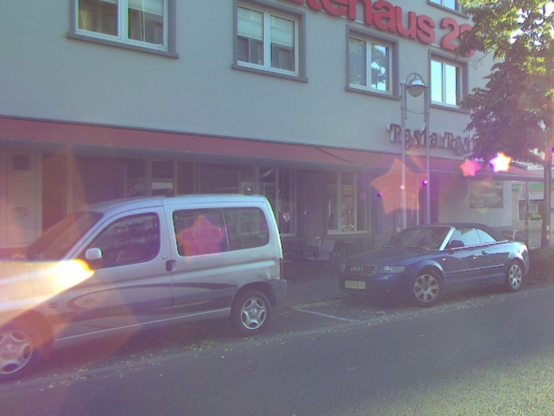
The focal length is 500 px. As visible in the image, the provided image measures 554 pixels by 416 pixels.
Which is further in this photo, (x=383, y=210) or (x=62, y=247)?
(x=383, y=210)

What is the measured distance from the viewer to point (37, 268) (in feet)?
17.0

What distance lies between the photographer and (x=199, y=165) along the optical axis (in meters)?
11.1

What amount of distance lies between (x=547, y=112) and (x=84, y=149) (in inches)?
436

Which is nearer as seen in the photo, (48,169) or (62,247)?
(62,247)

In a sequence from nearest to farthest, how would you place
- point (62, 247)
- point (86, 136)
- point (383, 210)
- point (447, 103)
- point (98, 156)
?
point (62, 247) → point (86, 136) → point (98, 156) → point (383, 210) → point (447, 103)

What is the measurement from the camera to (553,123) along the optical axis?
1331cm

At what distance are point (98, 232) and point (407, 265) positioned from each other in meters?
4.85

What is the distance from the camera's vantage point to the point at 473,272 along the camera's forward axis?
870 cm

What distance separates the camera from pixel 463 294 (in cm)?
888

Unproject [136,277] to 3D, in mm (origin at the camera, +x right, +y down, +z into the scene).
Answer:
(-1506, 726, 5607)

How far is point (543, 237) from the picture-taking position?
12.5 metres

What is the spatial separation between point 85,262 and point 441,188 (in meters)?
12.5

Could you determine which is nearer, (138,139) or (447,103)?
(138,139)

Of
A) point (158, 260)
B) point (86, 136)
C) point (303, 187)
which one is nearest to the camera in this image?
point (158, 260)

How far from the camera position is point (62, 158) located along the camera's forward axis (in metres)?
9.86

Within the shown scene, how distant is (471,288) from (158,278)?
256 inches

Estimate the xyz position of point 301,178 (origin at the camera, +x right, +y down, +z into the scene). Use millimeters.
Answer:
(621, -717, 12409)

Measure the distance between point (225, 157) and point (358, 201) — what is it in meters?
6.19

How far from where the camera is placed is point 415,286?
322 inches

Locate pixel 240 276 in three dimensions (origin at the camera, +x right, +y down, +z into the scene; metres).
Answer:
(-0.44, 0.83, 6.37)

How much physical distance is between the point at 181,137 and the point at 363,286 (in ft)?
14.8

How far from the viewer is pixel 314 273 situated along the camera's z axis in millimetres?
11508
